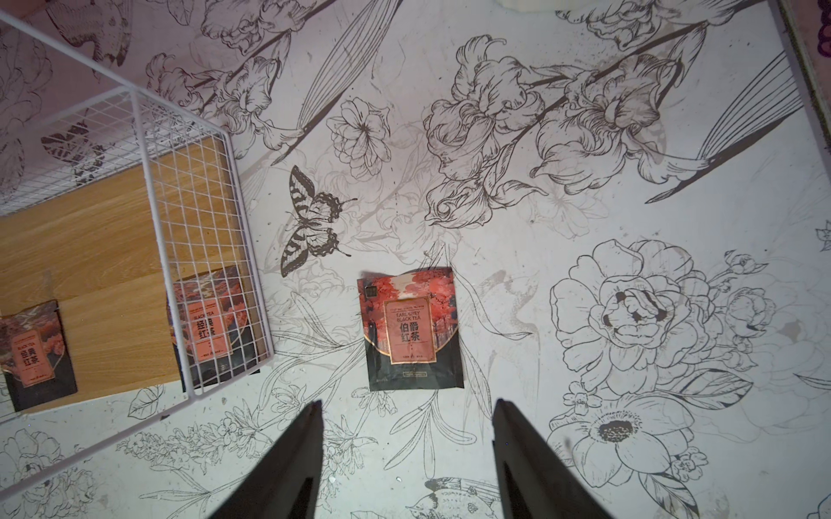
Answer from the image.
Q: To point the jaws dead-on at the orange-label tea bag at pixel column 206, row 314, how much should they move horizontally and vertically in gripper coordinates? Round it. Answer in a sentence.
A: The sideways and vertical offset from the gripper's axis to the orange-label tea bag at pixel column 206, row 314 is 18cm left and 7cm down.
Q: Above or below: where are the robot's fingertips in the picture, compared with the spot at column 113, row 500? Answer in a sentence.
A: In the picture, the robot's fingertips are above the spot at column 113, row 500.
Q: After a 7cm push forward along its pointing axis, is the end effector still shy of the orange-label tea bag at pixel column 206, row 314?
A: Yes
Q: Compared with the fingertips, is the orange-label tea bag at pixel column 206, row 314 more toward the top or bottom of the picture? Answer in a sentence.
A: The orange-label tea bag at pixel column 206, row 314 is nearer the top of the picture than the fingertips.
